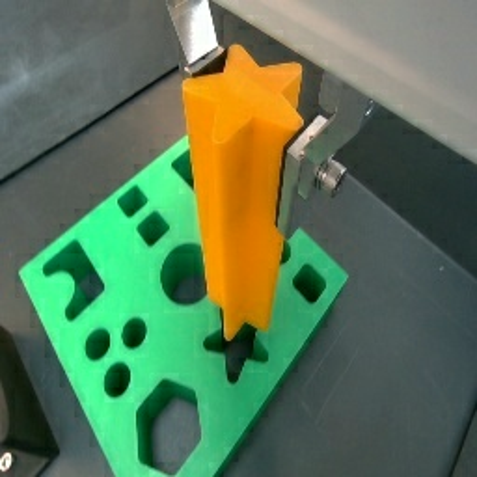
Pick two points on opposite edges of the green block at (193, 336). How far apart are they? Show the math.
Real size ≈ 23.3 cm
Opposite edges: (78, 221), (264, 407)
Size in the image = √((264 - 78)² + (407 - 221)²) = 263 px
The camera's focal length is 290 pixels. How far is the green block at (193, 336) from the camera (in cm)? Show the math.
Depth = focal length · real size / size in the image = 290 · 23.3 / 263 = 25.7 cm
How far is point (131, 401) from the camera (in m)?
0.23
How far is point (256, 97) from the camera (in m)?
0.12
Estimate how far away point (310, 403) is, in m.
0.28
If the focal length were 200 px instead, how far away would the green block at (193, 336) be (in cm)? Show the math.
Depth = focal length · real size / size in the image = 200 · 23.3 / 263 = 17.7 cm
